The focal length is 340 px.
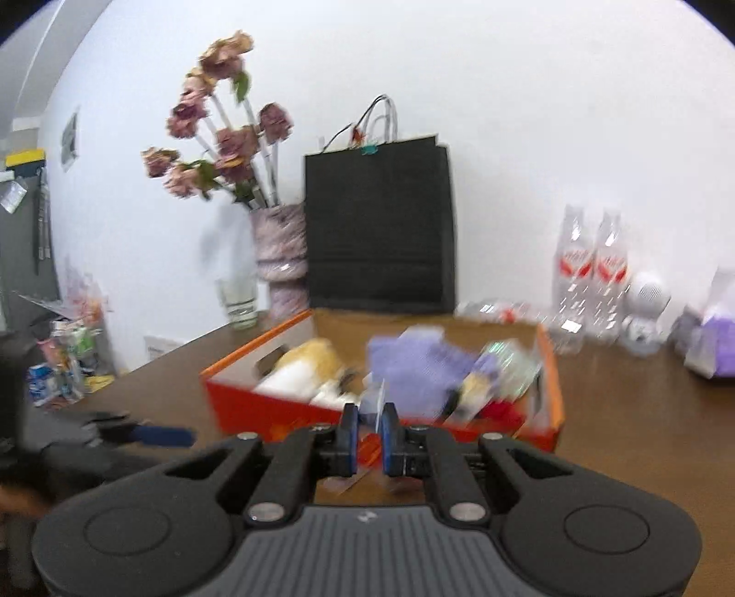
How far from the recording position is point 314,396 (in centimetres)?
33.8

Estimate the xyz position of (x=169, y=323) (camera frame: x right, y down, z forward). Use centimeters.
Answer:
(-71.8, -2.8, 110.2)

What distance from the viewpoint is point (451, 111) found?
0.511 metres

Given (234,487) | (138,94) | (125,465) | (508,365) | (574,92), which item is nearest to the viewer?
(234,487)

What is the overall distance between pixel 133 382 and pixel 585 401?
663 mm

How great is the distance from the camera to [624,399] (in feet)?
1.081

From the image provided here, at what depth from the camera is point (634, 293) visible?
1.394ft

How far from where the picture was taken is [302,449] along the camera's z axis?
0.083 metres

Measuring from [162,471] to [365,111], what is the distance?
62.8 cm

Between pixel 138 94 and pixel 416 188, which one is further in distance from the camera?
pixel 138 94

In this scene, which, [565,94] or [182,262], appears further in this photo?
[182,262]

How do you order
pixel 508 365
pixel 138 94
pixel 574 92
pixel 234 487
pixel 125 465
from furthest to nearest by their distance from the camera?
pixel 138 94 > pixel 574 92 > pixel 508 365 > pixel 125 465 > pixel 234 487

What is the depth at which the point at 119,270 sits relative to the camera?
3.892ft

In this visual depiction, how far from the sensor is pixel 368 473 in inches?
10.81

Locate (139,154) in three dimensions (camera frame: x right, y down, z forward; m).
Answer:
(-0.820, -0.642, 0.911)

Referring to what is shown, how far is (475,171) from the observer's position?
536 mm

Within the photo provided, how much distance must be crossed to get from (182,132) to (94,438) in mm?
628

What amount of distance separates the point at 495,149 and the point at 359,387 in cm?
45.7

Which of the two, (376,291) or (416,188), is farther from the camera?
(376,291)

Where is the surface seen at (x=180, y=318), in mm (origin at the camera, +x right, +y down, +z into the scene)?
(-638, -45, 1053)

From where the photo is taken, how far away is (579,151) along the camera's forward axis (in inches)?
17.24

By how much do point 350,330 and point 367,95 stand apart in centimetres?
46.8

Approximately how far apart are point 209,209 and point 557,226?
0.850 m
